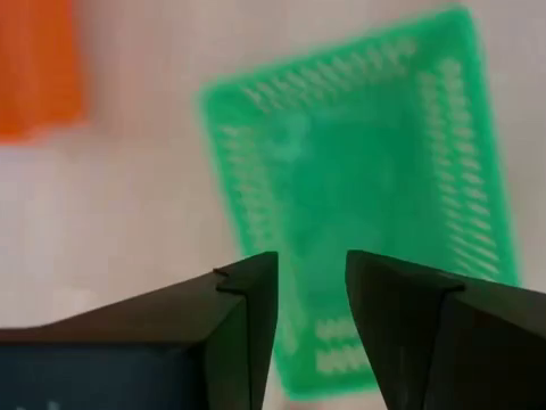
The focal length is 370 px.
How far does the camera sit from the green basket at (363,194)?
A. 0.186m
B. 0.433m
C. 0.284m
A
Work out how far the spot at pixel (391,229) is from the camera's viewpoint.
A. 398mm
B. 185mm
B
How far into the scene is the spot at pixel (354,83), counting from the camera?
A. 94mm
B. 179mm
B
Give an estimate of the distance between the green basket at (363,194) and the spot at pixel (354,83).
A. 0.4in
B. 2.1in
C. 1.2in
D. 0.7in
B
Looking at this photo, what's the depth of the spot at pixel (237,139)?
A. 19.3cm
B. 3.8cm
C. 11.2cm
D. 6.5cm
A
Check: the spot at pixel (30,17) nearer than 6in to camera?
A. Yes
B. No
B
